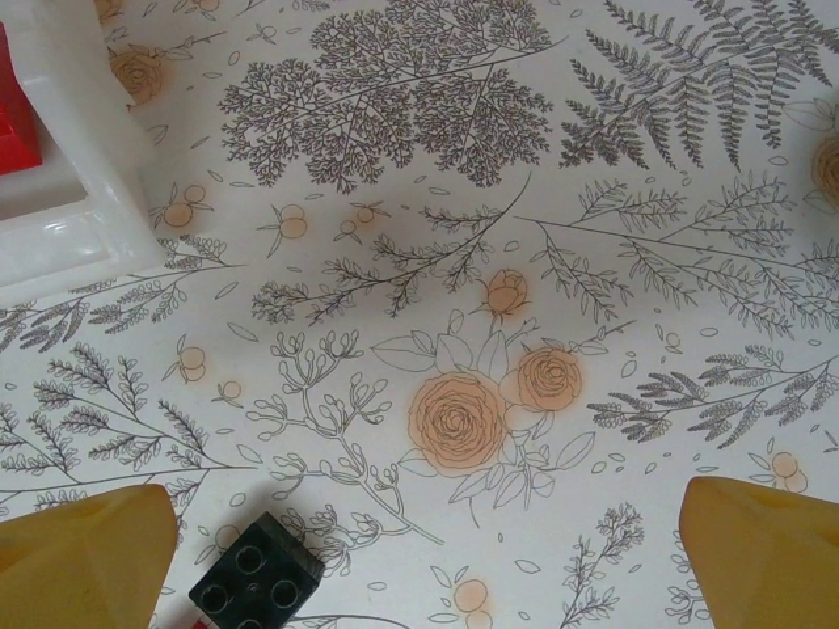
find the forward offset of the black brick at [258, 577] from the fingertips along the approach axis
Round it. Approximately 5 cm
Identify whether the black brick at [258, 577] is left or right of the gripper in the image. Left
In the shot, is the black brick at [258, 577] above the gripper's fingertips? No
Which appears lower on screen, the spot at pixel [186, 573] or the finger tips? The spot at pixel [186, 573]
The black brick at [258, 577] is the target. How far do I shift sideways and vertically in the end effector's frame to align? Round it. 6 cm to the left / 8 cm down
